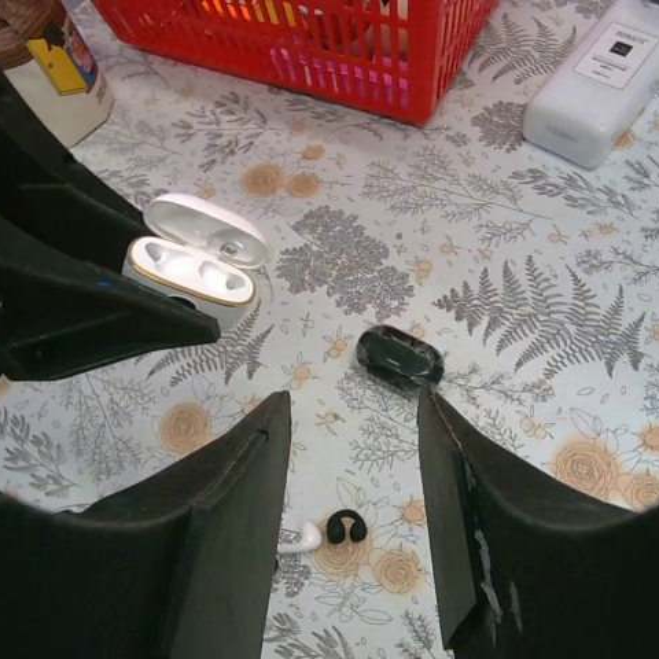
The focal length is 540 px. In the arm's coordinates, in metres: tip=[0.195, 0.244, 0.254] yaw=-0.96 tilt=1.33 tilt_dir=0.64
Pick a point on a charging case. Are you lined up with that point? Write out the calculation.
Charging case: pixel (203, 250)
Going straight down, the gripper lands at: (405, 521)
Error right in the image ≈ -0.072 m
Error up in the image ≈ 0.088 m
Image right, in the arm's axes = (cos(yaw), sin(yaw)) = (cos(-0.96), sin(-0.96)) = (0.574, -0.819)
Image up, in the arm's axes = (-sin(yaw), cos(yaw)) = (0.819, 0.574)
Move = error right × image right + error up × image up = -0.072 × (0.574, -0.819) + 0.088 × (0.819, 0.574) = (0.031, 0.109) m
Target = tip + move = (0.195, 0.244) + (0.031, 0.109) = (0.226, 0.353) m
Distance to move = √(0.031² + 0.109²) = 0.113 m
Lined up (within 0.02 m)? 0.113 ≥ 0.02, so no
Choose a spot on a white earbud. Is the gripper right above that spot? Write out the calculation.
White earbud: pixel (310, 536)
Going straight down, the gripper lands at: (405, 521)
Error right in the image ≈ -0.062 m
Error up in the image ≈ -0.009 m
Image right, in the arm's axes = (cos(yaw), sin(yaw)) = (cos(-0.96), sin(-0.96)) = (0.574, -0.819)
Image up, in the arm's axes = (-sin(yaw), cos(yaw)) = (0.819, 0.574)
Move = error right × image right + error up × image up = -0.062 × (0.574, -0.819) + (-0.009) × (0.819, 0.574) = (-0.043, 0.046) m
Target = tip + move = (0.195, 0.244) + (-0.043, 0.046) = (0.152, 0.290) m
Distance to move = √((-0.043)² + 0.046²) = 0.063 m
Lined up (within 0.02 m)? 0.063 ≥ 0.02, so no
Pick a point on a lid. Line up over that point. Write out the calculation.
Lid: pixel (188, 220)
Going straight down, the gripper lands at: (405, 521)
Error right in the image ≈ -0.073 m
Error up in the image ≈ 0.093 m
Image right, in the arm's axes = (cos(yaw), sin(yaw)) = (cos(-0.96), sin(-0.96)) = (0.574, -0.819)
Image up, in the arm's axes = (-sin(yaw), cos(yaw)) = (0.819, 0.574)
Move = error right × image right + error up × image up = -0.073 × (0.574, -0.819) + 0.093 × (0.819, 0.574) = (0.034, 0.113) m
Target = tip + move = (0.195, 0.244) + (0.034, 0.113) = (0.229, 0.357) m
Distance to move = √(0.034² + 0.113²) = 0.118 m
Lined up before moving (within 0.02 m)? 0.118 ≥ 0.02, so no
